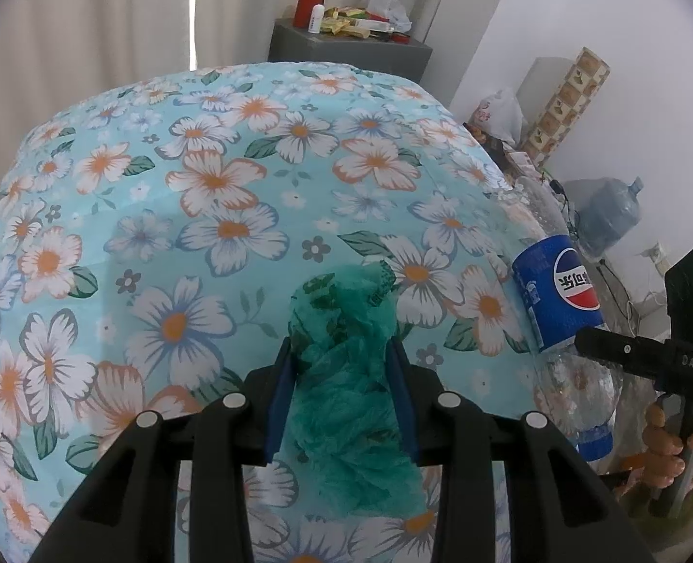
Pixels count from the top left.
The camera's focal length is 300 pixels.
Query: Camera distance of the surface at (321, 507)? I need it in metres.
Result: 0.116 m
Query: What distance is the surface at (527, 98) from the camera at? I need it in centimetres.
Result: 117.5 cm
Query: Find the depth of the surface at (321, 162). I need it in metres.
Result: 0.230 m
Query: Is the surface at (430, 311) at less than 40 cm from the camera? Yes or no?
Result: Yes
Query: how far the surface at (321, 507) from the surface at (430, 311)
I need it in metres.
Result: 0.131 m
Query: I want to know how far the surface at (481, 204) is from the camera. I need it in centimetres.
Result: 27.0 cm
